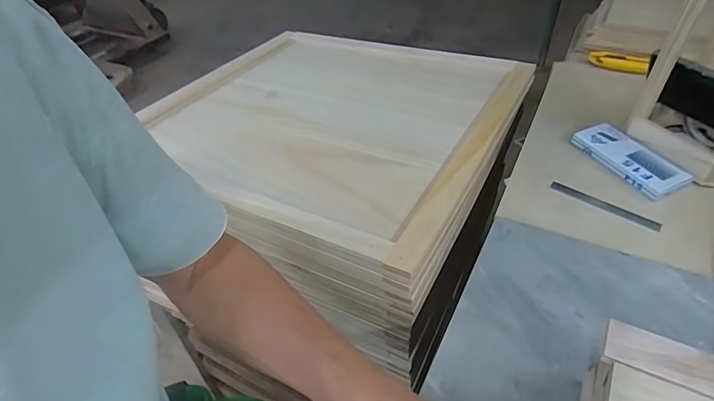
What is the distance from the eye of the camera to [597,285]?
39.6 cm

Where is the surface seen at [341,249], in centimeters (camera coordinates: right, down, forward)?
(-1.5, 4.4, 39.4)

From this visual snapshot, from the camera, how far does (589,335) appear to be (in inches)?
14.07

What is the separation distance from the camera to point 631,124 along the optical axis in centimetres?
53.3

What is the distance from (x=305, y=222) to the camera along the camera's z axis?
1.365 ft

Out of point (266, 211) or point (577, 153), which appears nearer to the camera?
point (266, 211)

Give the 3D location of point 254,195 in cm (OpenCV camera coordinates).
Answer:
(-11.1, -0.6, 46.5)

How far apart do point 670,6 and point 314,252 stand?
0.773 meters

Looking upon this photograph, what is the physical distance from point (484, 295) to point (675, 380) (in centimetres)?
16.3

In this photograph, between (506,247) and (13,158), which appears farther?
(506,247)

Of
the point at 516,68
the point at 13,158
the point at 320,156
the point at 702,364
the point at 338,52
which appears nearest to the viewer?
the point at 13,158

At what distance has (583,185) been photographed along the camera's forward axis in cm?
49.8

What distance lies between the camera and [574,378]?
0.333m

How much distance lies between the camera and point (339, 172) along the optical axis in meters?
0.492

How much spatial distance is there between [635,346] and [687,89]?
38.6 centimetres

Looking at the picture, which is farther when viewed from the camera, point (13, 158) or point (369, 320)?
point (369, 320)

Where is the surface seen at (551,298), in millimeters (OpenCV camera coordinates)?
(174, 88, 387)

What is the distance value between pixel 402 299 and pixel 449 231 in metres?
0.094

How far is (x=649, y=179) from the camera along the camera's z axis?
1.590 ft

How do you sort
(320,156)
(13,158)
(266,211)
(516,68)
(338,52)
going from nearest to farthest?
(13,158) < (266,211) < (320,156) < (516,68) < (338,52)

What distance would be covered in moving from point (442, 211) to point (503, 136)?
0.205 metres

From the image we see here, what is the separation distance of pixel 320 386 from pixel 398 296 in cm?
12.6

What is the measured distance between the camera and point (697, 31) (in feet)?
1.955
